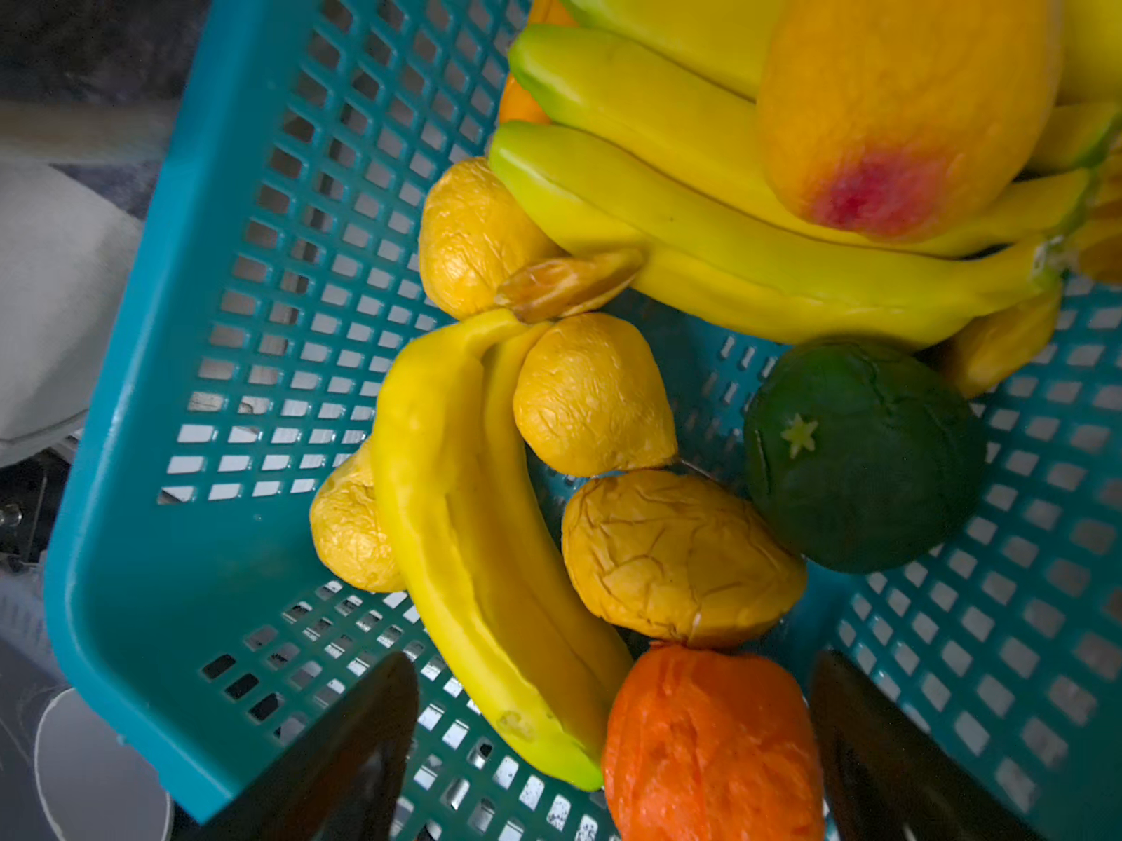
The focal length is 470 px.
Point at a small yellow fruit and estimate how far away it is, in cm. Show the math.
Location: (591, 398)
Edges: (513, 406), (663, 383)
Apparent size = √((663 - 513)² + (406 - 383)²) = 152 px
Real size ≈ 5.3 cm
Depth = focal length × real size / apparent size = 470 × 5.3 / 152 = 16.4 cm
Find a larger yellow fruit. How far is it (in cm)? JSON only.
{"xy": [909, 94], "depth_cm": 9.4}
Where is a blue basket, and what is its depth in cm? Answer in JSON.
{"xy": [1068, 643], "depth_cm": 10.5}
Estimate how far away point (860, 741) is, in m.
0.076
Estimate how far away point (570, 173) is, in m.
0.142
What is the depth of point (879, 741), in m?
0.071
